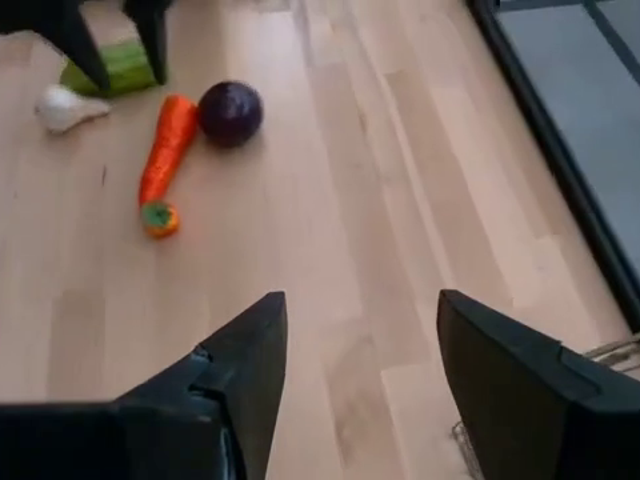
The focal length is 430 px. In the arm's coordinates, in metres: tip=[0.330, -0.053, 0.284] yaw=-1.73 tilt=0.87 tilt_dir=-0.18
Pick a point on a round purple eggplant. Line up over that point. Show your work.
Round purple eggplant: pixel (231, 112)
Spot straight below the gripper: (320, 430)
Offset right in the image ≈ -0.093 m
Offset up in the image ≈ 0.293 m
Image right, in the arm's axes = (cos(yaw), sin(yaw)) = (cos(-1.73), sin(-1.73)) = (-0.159, -0.987)
Image up, in the arm's axes = (-sin(yaw), cos(yaw)) = (0.987, -0.159)
Move = offset right · image right + offset up · image up = -0.093 · (-0.159, -0.987) + 0.293 · (0.987, -0.159) = (0.304, 0.045) m
New position = tip + move = (0.330, -0.053) + (0.304, 0.045) = (0.634, -0.008) m
Length of the move = √(0.304² + 0.045²) = 0.307 m
Lined up before the move (within 0.02 m)? 0.307 ≥ 0.02, so no
